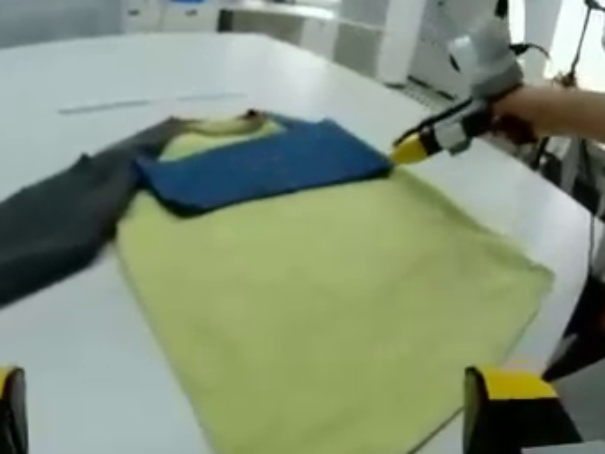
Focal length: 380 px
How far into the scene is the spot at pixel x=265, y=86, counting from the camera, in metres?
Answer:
0.652 metres
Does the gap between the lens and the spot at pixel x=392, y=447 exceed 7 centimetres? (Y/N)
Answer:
Y
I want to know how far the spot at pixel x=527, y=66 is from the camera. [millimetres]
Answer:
3380 millimetres
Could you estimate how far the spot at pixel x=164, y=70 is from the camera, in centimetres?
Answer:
64.3 centimetres
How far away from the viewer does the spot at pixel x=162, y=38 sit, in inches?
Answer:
35.5 inches
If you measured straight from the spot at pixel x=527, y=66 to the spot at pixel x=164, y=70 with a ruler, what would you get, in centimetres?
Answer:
419.6 centimetres
